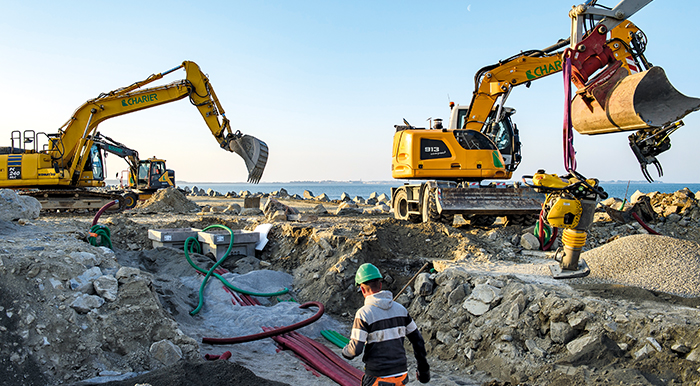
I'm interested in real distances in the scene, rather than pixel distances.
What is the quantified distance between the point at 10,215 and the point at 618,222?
13.0 m

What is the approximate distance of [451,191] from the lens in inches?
399

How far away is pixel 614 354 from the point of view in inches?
172

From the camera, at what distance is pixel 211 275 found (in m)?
8.18

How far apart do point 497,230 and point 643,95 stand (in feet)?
14.8

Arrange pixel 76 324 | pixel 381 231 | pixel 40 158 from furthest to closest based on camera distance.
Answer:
pixel 40 158 > pixel 381 231 > pixel 76 324

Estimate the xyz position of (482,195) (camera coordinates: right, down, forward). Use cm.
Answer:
(298, 6, 1018)

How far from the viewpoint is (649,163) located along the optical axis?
22.6ft

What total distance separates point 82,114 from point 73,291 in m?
12.3

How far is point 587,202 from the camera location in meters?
5.83

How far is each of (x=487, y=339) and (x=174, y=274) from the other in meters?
5.91

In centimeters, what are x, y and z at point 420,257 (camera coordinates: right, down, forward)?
(138, 127, 888)

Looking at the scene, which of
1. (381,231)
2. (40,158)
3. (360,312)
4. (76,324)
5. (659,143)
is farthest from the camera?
(40,158)

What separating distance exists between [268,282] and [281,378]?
3562 millimetres

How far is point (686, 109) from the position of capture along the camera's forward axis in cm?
598

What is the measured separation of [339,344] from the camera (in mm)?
6109

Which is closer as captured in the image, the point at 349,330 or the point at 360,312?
the point at 360,312

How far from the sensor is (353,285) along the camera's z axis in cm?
784

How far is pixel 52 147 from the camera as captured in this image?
15023mm

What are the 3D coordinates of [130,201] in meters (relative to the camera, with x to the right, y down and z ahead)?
(-9.12, 0.35, 18.80)

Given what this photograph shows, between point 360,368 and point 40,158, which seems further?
point 40,158

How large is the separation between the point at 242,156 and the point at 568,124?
9198 millimetres

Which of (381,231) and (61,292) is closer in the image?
(61,292)
